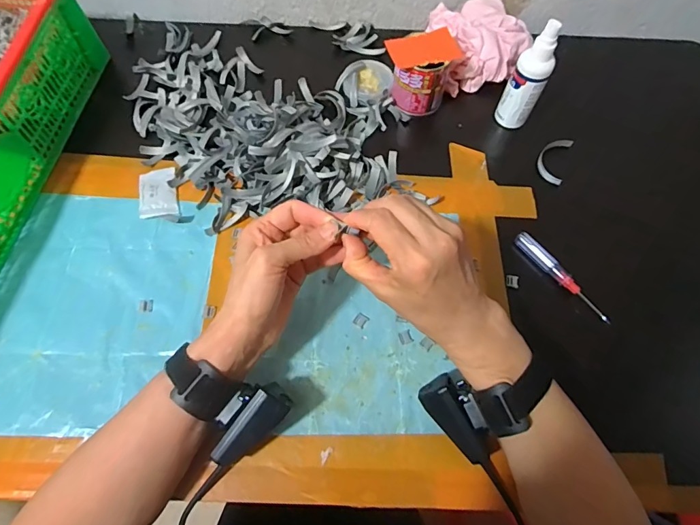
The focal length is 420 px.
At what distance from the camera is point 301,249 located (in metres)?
0.32

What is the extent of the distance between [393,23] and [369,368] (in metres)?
0.50

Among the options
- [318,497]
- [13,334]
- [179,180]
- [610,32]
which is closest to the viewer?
[318,497]

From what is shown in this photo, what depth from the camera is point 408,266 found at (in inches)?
10.89

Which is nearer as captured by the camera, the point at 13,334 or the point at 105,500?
the point at 105,500

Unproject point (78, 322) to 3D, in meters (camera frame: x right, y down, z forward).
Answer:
(-0.261, 0.058, 0.407)

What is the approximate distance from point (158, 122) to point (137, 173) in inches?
2.84

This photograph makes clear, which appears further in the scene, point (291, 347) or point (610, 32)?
point (610, 32)

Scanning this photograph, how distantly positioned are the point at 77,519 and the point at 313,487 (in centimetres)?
16.8

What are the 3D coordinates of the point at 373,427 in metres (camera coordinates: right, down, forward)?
(0.021, 0.146, 0.373)

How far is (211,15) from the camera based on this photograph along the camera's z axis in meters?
0.59

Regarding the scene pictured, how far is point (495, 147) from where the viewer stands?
1.854ft

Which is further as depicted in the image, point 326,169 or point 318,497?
point 326,169

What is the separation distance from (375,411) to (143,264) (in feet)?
0.91

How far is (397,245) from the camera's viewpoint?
0.28 metres

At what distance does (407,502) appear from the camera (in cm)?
35.5

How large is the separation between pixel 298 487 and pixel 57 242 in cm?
34.9

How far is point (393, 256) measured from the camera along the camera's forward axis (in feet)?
0.93

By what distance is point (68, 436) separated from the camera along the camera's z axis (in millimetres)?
364

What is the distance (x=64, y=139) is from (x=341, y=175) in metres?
0.34

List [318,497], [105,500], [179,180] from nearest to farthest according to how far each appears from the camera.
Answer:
1. [105,500]
2. [318,497]
3. [179,180]

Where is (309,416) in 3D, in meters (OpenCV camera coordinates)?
(-0.036, 0.138, 0.378)

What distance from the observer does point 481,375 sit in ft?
1.02
